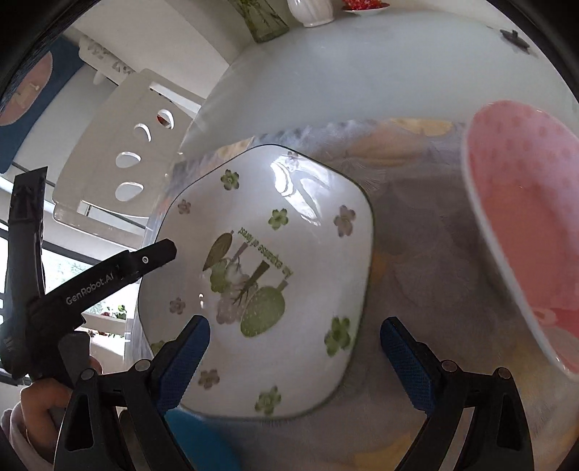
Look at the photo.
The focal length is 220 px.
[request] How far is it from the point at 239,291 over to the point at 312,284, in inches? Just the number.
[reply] 2.1
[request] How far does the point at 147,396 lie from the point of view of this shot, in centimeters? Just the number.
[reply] 4.7
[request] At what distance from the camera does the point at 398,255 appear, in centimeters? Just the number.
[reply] 11.5
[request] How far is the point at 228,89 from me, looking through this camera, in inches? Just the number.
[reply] 11.6
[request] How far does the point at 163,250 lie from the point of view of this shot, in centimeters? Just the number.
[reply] 15.0
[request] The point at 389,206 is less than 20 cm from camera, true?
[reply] Yep.
